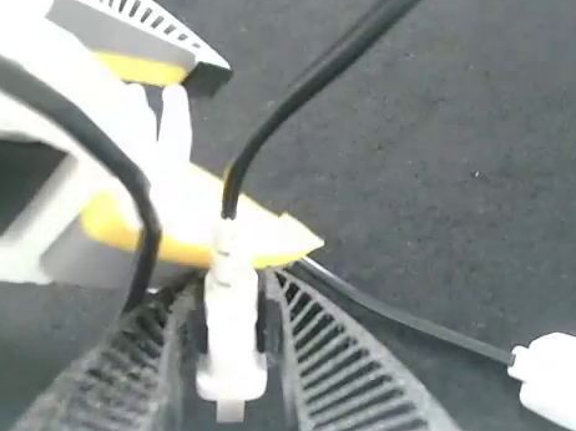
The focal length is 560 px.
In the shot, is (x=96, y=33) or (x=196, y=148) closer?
(x=96, y=33)

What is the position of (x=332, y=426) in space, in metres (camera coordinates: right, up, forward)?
(0.007, -0.032, 0.086)

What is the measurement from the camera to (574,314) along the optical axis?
0.237 meters

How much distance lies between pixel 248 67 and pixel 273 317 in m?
0.185

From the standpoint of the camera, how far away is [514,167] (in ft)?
0.869

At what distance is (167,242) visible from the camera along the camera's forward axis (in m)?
0.113

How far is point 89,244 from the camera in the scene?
4.37 inches

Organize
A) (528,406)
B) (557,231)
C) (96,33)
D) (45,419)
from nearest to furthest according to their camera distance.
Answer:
(45,419) → (96,33) → (528,406) → (557,231)

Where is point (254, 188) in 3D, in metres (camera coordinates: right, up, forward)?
(-0.015, 0.012, 0.249)

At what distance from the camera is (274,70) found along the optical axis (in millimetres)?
278

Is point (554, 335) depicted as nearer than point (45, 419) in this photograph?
No

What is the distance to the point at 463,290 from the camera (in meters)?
0.237

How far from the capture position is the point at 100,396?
0.289 ft

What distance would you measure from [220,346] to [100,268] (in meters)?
0.030

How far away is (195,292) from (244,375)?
0.022 meters

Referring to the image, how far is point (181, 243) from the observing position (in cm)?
11.6

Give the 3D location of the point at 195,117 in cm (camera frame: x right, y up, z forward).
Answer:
(-4.3, 4.6, 26.2)

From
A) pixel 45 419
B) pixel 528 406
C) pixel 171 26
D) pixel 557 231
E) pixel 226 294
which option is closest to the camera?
pixel 45 419

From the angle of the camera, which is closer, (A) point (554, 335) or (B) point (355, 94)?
(A) point (554, 335)

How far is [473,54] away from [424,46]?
0.025 meters

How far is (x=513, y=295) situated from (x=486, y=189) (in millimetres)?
49

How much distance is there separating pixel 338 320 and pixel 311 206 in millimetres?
141

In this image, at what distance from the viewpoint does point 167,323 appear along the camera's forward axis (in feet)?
0.357
